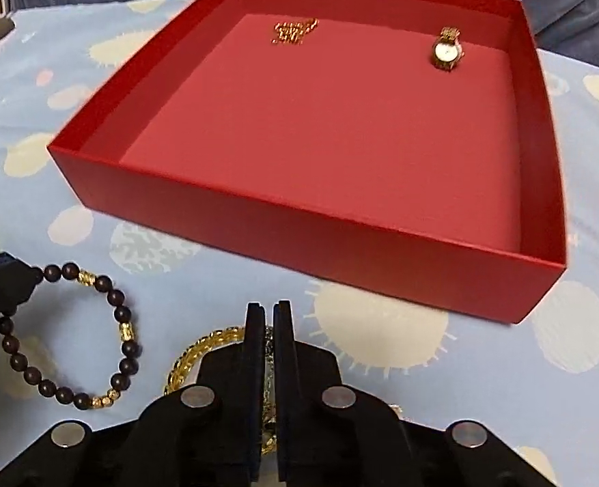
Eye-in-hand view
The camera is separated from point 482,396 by 15.8 centimetres.
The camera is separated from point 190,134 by 25.1 centimetres.
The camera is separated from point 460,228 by 20.2 centimetres.
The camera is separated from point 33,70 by 31.4 centimetres.
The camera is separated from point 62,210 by 22.2 centimetres.
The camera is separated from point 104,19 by 35.4 centimetres.
